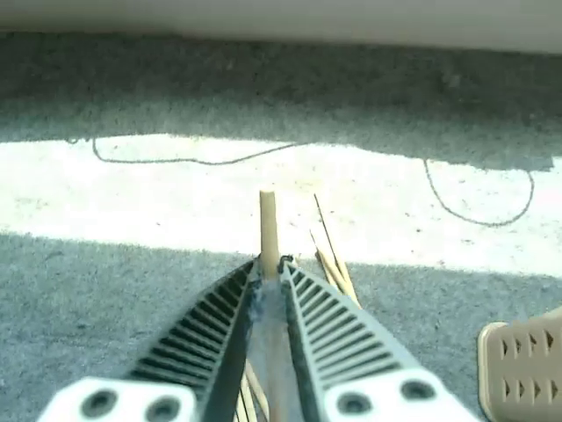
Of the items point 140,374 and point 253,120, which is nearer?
point 140,374

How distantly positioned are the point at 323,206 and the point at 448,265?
0.11m

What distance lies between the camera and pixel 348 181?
0.35 meters

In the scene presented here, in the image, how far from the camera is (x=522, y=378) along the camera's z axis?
0.24 m

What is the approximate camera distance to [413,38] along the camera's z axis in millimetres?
420

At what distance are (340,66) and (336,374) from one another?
0.37 m

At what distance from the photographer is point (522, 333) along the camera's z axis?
0.833ft

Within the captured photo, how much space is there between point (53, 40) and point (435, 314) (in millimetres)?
438

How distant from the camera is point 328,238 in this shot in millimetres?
330

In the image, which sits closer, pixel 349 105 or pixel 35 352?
pixel 35 352

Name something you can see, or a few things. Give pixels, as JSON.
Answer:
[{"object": "thin dark cable", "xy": [212, 163]}]

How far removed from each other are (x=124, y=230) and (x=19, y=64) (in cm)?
21.1

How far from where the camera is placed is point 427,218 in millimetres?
341

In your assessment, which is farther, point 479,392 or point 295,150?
point 295,150

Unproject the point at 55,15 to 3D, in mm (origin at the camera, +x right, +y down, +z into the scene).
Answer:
(-223, -196, 392)

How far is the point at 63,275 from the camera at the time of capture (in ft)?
1.00

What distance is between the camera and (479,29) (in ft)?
1.34

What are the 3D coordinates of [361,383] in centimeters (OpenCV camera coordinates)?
(1.6, 3.3, 7.7)
